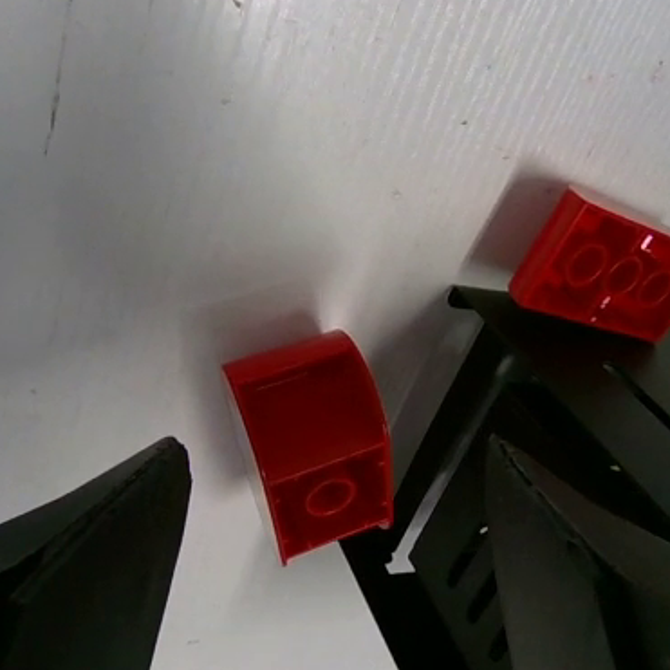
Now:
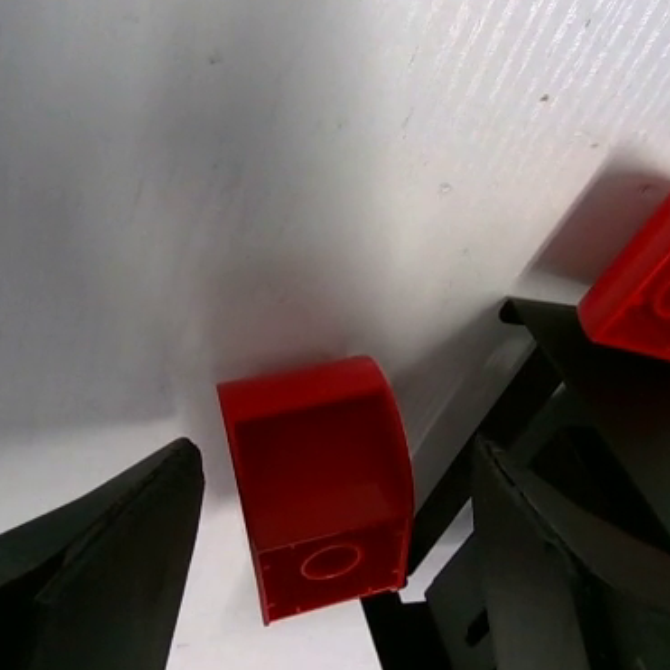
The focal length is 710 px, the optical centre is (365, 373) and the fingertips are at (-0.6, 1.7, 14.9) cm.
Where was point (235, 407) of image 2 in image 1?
[239, 375]
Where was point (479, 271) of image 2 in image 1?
[428, 263]
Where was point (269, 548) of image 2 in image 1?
[278, 479]
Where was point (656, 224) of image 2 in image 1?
[558, 213]
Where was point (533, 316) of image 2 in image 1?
[476, 299]
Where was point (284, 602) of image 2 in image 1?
[296, 537]
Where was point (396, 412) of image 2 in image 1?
[368, 370]
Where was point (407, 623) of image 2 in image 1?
[401, 594]
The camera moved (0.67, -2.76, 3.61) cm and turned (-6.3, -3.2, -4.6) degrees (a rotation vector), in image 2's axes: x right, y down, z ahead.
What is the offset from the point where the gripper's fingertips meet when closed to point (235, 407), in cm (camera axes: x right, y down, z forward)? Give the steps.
Same point in image 1: (239, 375)
Lens distortion: small
With the camera's turn undone = (239, 375) rotated by (6.3, 3.2, 4.6) degrees = (282, 288)
Parallax in y = 288 − 407 = -119 px
Pixels from centre = 288 − 373 = -85 px
Depth = (focal length × move down − pixels from centre × move ahead) ÷ parallax = (710 × (-2.76) − (-85) × 3.61) ÷ (-119) = (-1959.6 − (-306.85)) ÷ (-119) = -1652.75 ÷ (-119) = 13.9 cm
Right of the camera = (x − centre x) × depth ÷ focal length = (235 − 365) × 13.9 ÷ 710 = -2.5 cm
Down from the camera = (y − centre y) × depth ÷ focal length = (407 − 373) × 13.9 ÷ 710 = 0.7 cm
Offset = (right, down, depth) − fingertips = (-2.5, 0.7, 13.9) − (-0.6, 1.7, 14.9) = (-1.9, -1.0, -1.0) cm
Would the fingertips close on that exact spot? maybe
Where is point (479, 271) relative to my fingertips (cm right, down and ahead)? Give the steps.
Same point in image 1: (428, 263)
Lens distortion: small
With the camera's turn undone = (428, 263) rotated by (6.3, 3.2, 4.6) degrees = (482, 188)
Parallax in y = 188 − 271 = -83 px
Pixels from centre = 188 − 373 = -185 px
Depth = (focal length × move down − pixels from centre × move ahead) ÷ parallax = (710 × (-2.76) − (-185) × 3.61) ÷ (-83) = (-1959.6 − (-667.85)) ÷ (-83) = -1291.75 ÷ (-83) = 15.6 cm
Right of the camera = (x − centre x) × depth ÷ focal length = (479 − 365) × 15.6 ÷ 710 = 2.5 cm
Down from the camera = (y − centre y) × depth ÷ focal length = (271 − 373) × 15.6 ÷ 710 = -2.2 cm
Offset = (right, down, depth) − fingertips = (2.5, -2.2, 15.6) − (-0.6, 1.7, 14.9) = (3.1, -3.9, 0.7) cm
Would the fingertips close on that exact spot? no
